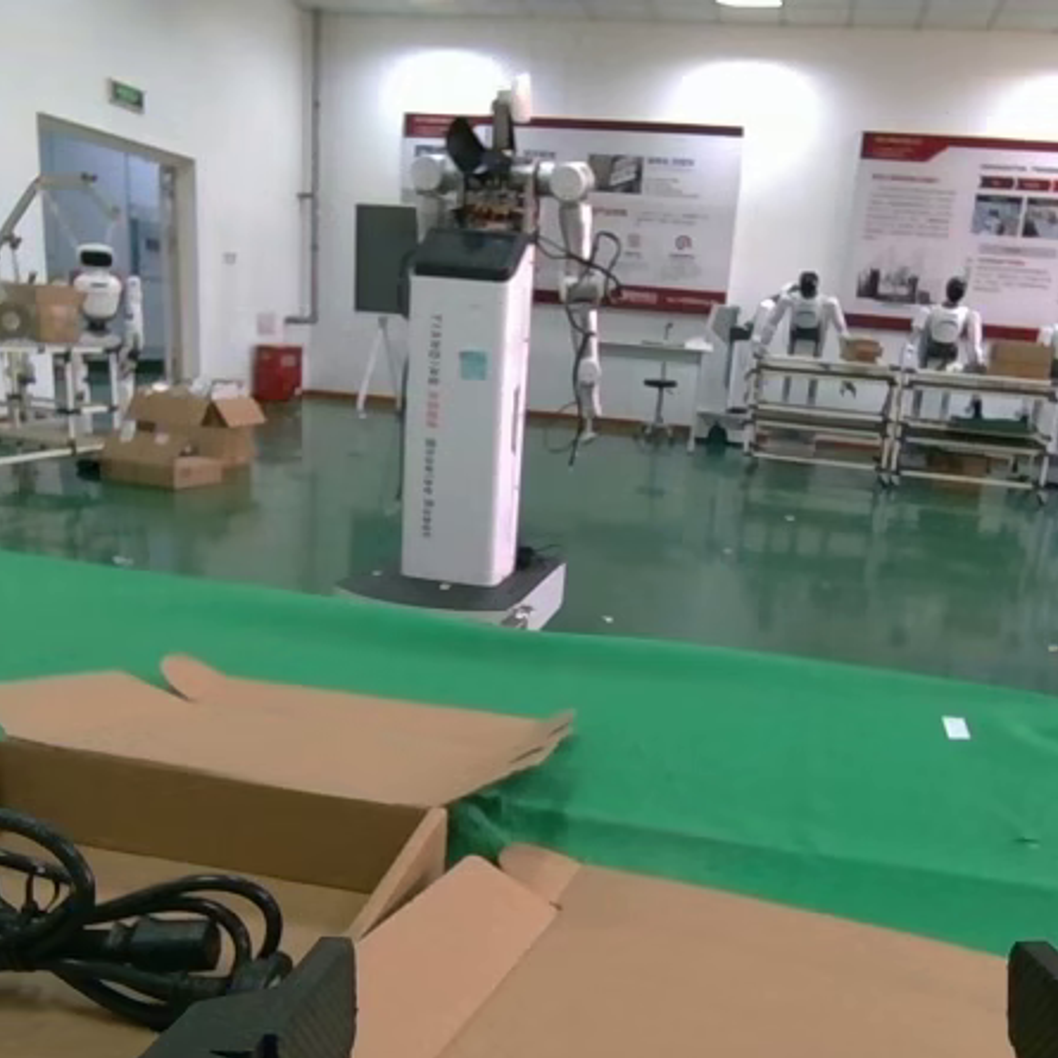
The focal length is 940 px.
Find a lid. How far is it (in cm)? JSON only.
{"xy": [355, 747], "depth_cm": 56.9}
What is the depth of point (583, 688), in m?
0.725
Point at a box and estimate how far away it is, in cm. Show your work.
Location: (1016, 357)
Edges: (991, 356), (1052, 364)
Size in the image = √((1052 - 991)² + (364 - 356)²) = 62 px
True size ≈ 36.7 cm
Depth = focal length · true size / size in the image = 940 · 36.7 / 62 = 556.4 cm
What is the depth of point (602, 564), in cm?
395.7
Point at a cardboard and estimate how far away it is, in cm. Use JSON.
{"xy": [540, 997], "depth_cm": 37.8}
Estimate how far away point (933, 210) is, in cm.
615.3
